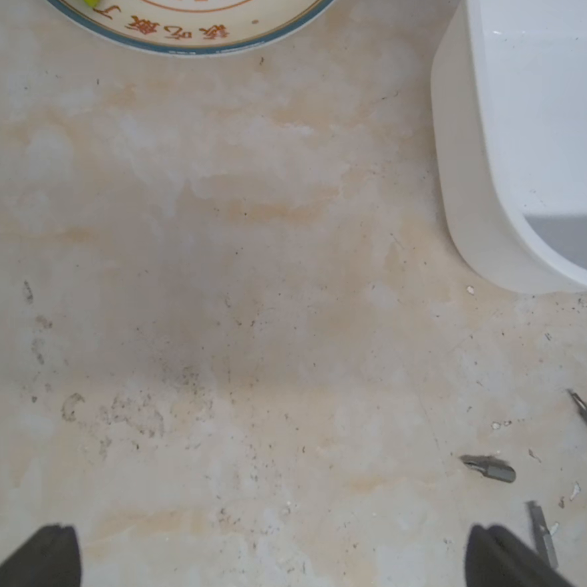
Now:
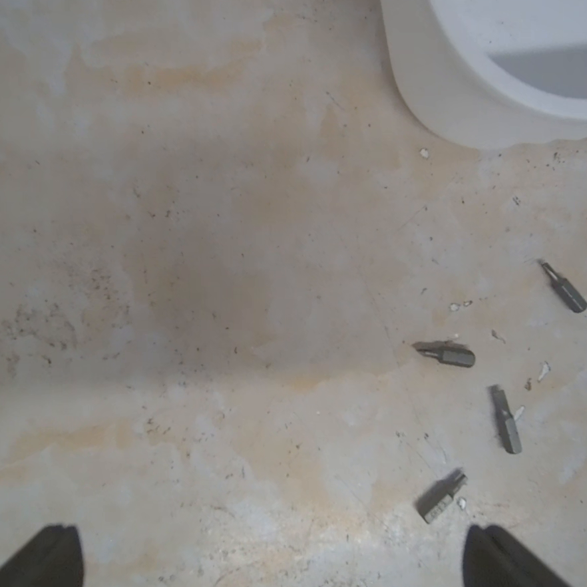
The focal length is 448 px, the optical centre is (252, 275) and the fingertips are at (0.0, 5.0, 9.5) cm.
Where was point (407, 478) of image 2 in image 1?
[453, 585]
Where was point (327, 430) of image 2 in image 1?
[381, 532]
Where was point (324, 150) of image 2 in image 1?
[387, 281]
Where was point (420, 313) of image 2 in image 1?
[466, 429]
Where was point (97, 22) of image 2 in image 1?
[206, 163]
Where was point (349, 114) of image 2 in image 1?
[409, 252]
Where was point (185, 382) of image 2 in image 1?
[256, 476]
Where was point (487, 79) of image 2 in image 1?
[525, 238]
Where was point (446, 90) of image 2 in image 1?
[490, 241]
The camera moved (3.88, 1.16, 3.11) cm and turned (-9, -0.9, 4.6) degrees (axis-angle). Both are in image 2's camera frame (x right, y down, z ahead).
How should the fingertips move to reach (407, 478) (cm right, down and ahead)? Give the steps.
Match in image 1: (453, 585)
Lens distortion: small
With the camera's turn undone = (453, 585) rotated by (9, 0.9, -4.6) degrees = (464, 477)
Disparity in x = 464 - 407 = 57 px
Pixels from centre = 464 - 252 = 212 px
Depth = (focal length × move right - pixels from centre × move ahead) / disparity = (448 × 3.88 - 212 × 3.11) / 57 = (1738.24 - 659.32) / 57 = 1078.92 / 57 = 18.9 cm
Right of the camera ≈ 6.5 cm
Down from the camera ≈ 8.0 cm
Offset = (right, down, depth) - fingertips = (6.5, 8.0, 18.9) - (0.0, 5.0, 9.5) = (6.5, 3.0, 9.4) cm
Between the fingers? no
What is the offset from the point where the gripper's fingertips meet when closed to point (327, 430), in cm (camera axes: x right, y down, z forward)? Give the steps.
Match in image 1: (381, 532)
Lens distortion: small
With the camera's turn undone = (381, 532) rotated by (9, 0.9, -4.6) degrees = (395, 436)
Disparity in x = 395 - 327 = 68 px
Pixels from centre = 395 - 252 = 143 px
Depth = (focal length × move right - pixels from centre × move ahead) / disparity = (448 × 3.88 - 143 × 3.11) / 68 = (1738.24 - 444.73) / 68 = 1293.51 / 68 = 19.0 cm
Right of the camera ≈ 3.2 cm
Down from the camera ≈ 6.2 cm
Offset = (right, down, depth) - fingertips = (3.2, 6.2, 19.0) - (0.0, 5.0, 9.5) = (3.2, 1.2, 9.5) cm
Between the fingers? no
